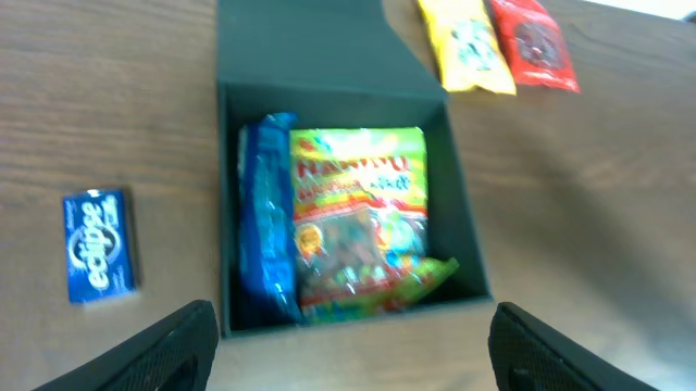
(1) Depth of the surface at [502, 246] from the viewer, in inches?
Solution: 15.3
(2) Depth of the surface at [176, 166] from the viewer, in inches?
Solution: 12.1
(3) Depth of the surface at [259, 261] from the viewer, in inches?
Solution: 10.2
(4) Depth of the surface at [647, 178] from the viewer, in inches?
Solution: 20.1
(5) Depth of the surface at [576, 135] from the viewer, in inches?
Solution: 19.4
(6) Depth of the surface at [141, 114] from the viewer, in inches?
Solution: 12.4
